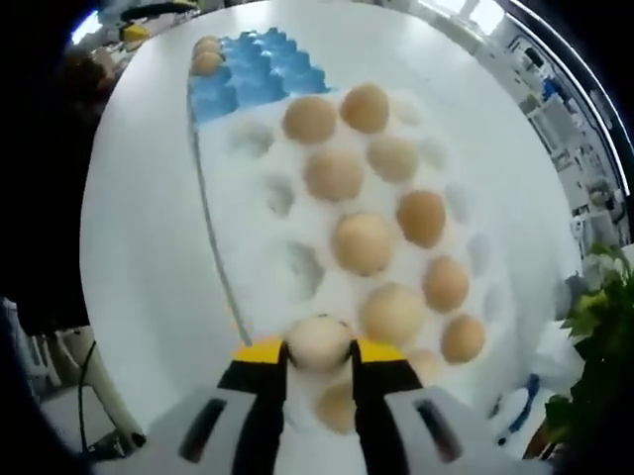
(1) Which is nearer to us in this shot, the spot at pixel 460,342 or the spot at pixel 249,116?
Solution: the spot at pixel 460,342
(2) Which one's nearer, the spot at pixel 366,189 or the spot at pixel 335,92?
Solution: the spot at pixel 366,189
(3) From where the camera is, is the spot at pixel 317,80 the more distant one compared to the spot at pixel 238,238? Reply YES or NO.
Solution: YES
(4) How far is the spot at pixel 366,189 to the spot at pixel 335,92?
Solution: 4.4 inches
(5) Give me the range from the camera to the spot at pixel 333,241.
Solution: 5.1 inches
